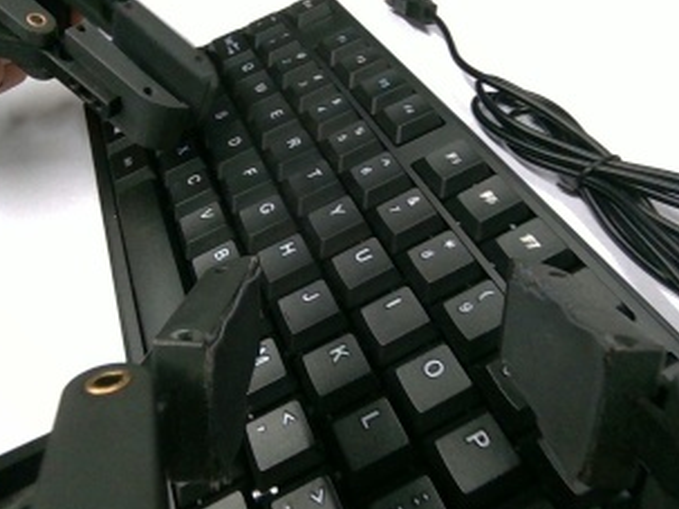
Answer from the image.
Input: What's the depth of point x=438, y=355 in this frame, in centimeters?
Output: Point x=438, y=355 sits about 11.8 centimeters away.
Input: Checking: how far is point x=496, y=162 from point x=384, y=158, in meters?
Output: Around 0.035 meters.
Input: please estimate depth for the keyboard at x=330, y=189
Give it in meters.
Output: Depth: 0.157 meters.
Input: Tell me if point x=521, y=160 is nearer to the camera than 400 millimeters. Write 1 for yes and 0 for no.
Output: 1
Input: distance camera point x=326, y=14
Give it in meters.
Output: The depth is 0.222 meters.
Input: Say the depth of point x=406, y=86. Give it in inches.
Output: Around 7.0 inches.
